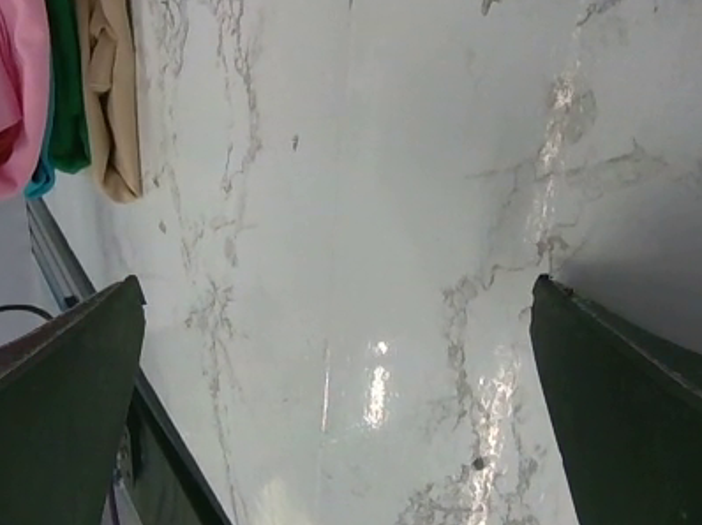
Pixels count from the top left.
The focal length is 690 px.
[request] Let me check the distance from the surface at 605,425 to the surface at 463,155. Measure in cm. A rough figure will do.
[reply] about 8 centimetres
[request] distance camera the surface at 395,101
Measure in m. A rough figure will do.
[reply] about 0.18 metres
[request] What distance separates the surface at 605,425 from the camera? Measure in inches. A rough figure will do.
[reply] about 4 inches
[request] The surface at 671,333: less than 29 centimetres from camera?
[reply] yes
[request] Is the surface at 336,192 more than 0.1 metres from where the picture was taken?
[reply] yes
